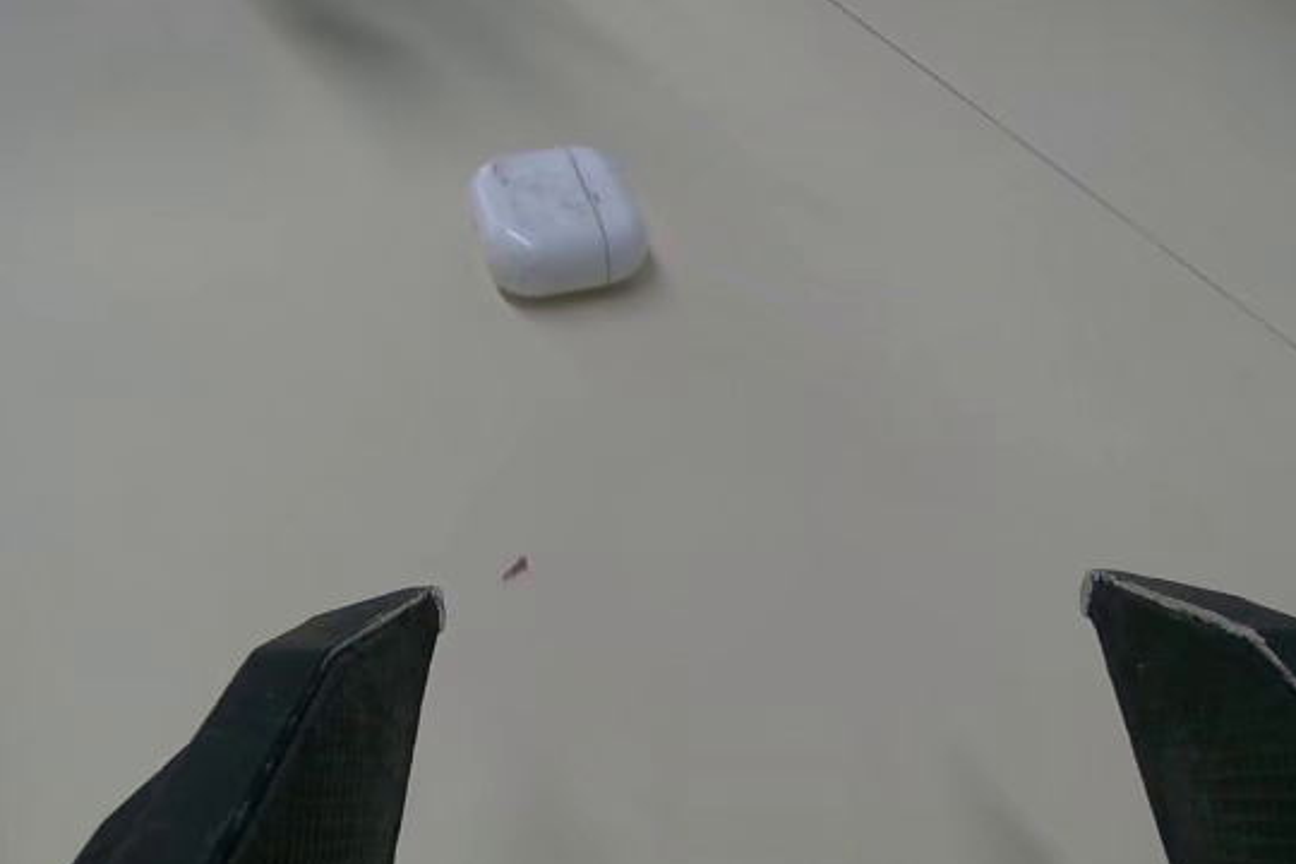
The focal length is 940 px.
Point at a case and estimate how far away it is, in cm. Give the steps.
Pixel: (558, 222)
Endpoints: (481, 239), (635, 201)
Size in pixels = √((635 − 481)² + (239 − 201)²) = 159 px
Real size ≈ 4.3 cm
Depth = focal length × real size / size in pixels = 940 × 4.3 / 159 = 25.4 cm
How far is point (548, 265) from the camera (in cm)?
23.7
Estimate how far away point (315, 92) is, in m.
0.296
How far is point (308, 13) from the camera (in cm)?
32.9
